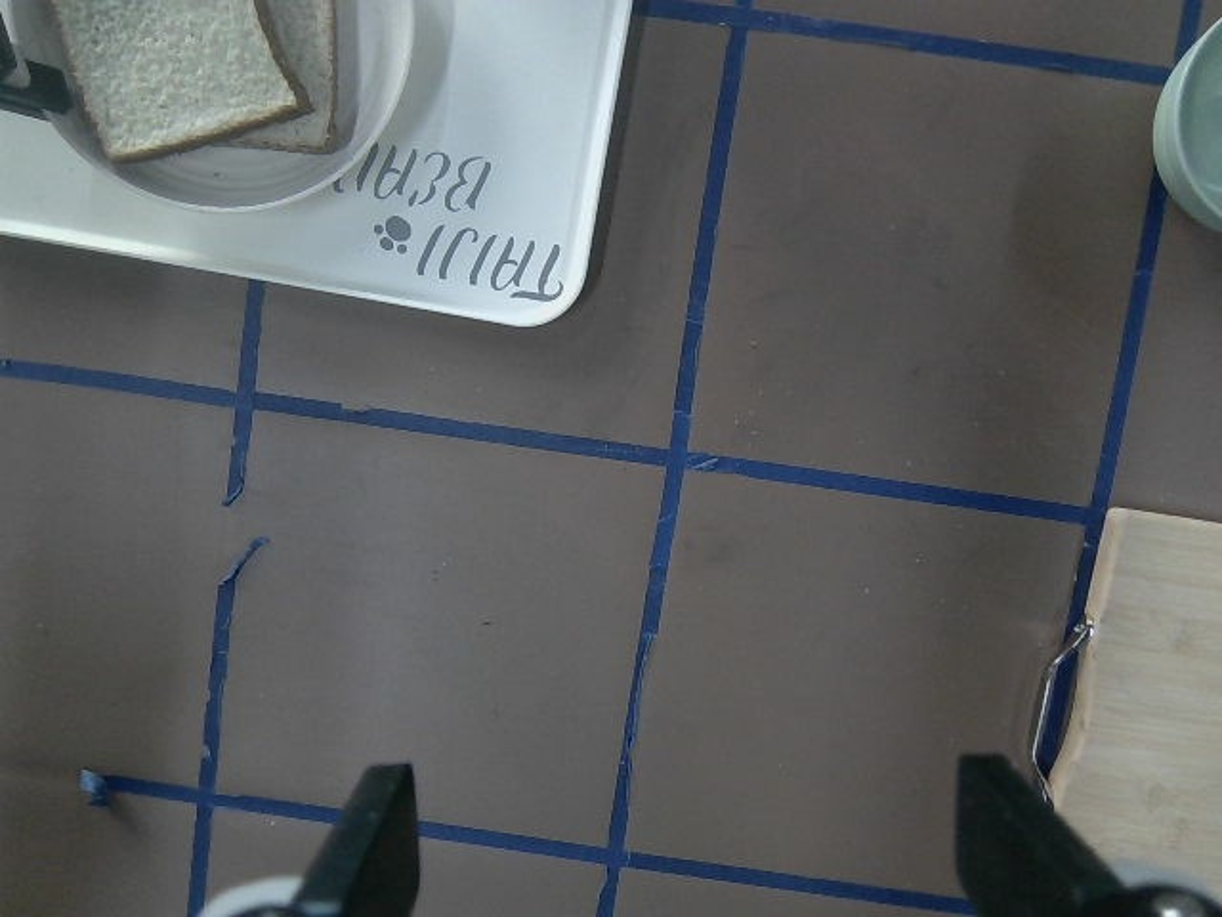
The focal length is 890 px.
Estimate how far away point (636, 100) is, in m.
0.478
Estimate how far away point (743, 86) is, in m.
0.476
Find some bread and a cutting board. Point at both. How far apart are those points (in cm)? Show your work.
Bread: pixel (172, 75), depth ≈ 45.2 cm
Cutting board: pixel (1138, 768), depth ≈ 49.9 cm
Difference across the image ≈ 64.1 cm
Depth difference = 49.9 - 45.2 = 4.7 cm
Total distance = √(difference across the image² + depth difference²) = √(64.1² + 4.7²) = 64.3 cm
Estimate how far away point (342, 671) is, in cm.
51.3
